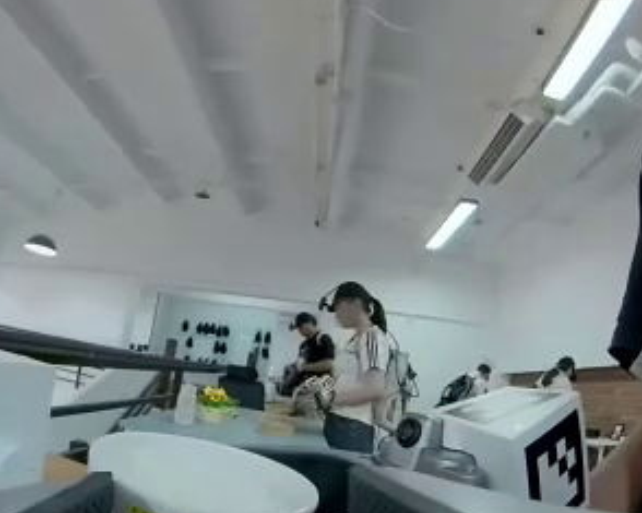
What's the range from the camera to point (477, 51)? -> ~2535 mm.
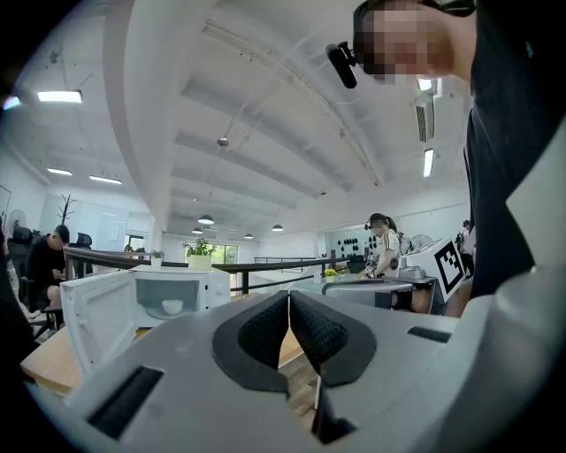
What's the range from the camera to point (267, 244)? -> ~6330 mm.
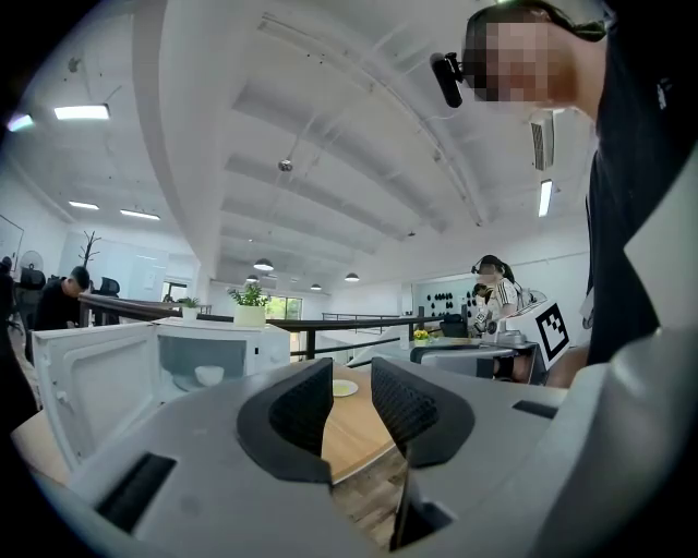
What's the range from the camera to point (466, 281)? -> ~4898 mm.
